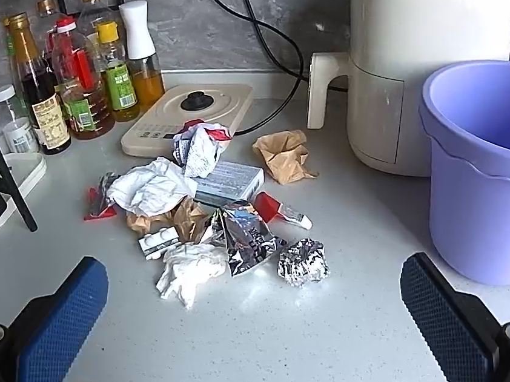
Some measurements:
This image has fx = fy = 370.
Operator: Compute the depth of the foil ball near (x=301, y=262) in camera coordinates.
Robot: From the lens, the foil ball near (x=301, y=262) is about 32 centimetres away.
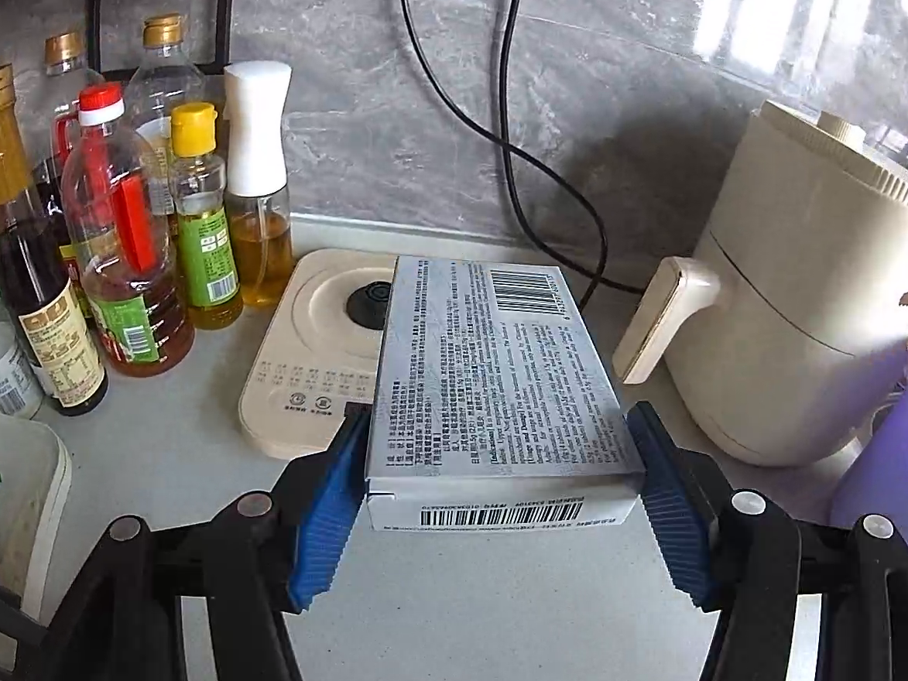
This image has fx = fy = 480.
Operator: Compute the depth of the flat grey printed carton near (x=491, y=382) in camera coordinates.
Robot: From the lens, the flat grey printed carton near (x=491, y=382) is about 12 centimetres away.
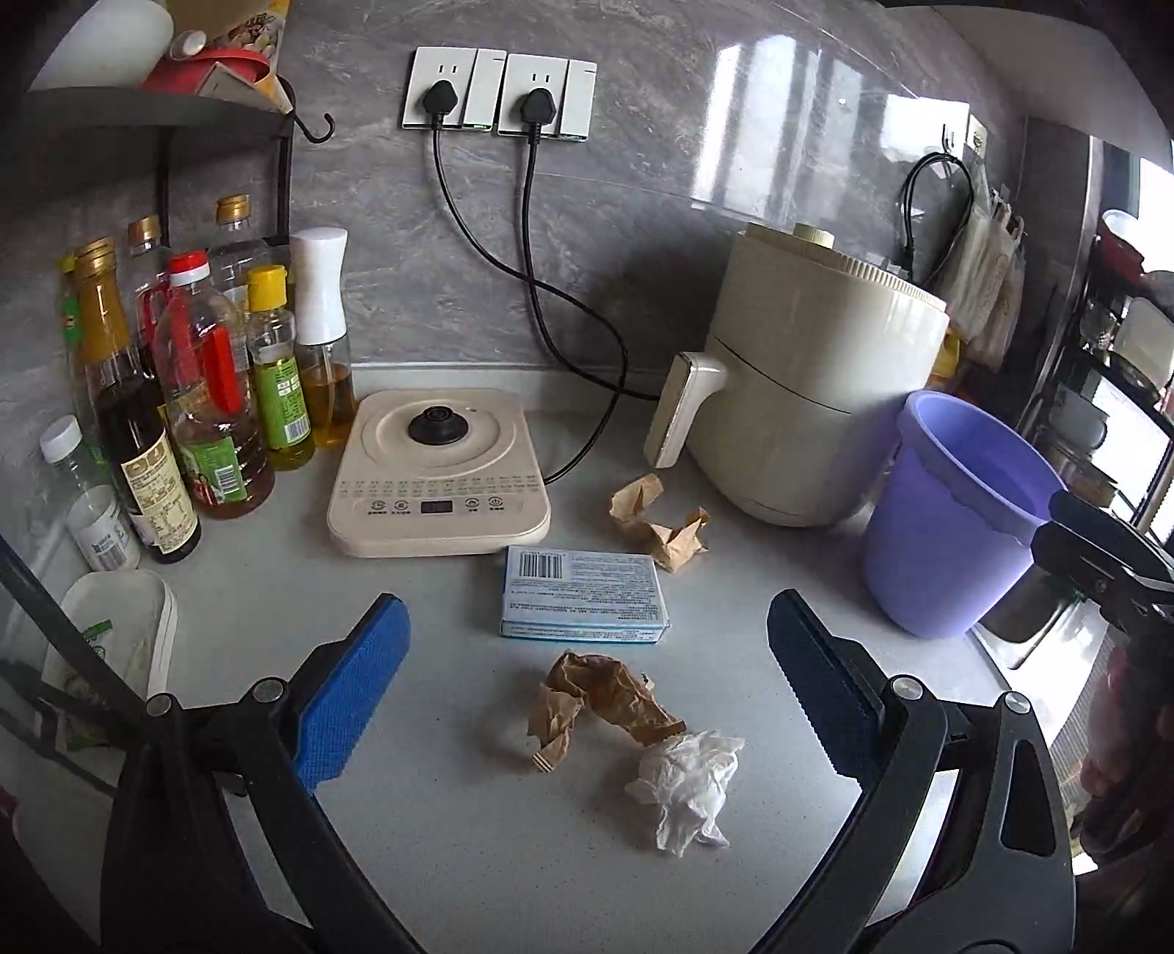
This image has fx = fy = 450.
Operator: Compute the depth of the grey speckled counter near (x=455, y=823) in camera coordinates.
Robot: From the lens, the grey speckled counter near (x=455, y=823) is about 17 centimetres away.
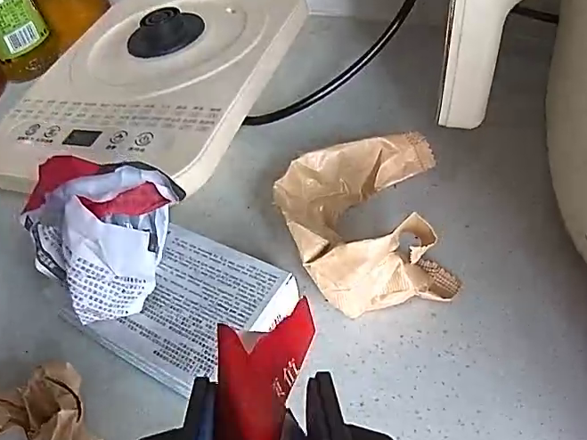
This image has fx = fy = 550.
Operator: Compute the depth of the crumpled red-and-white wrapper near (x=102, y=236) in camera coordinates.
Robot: From the lens, the crumpled red-and-white wrapper near (x=102, y=236) is about 19 centimetres away.
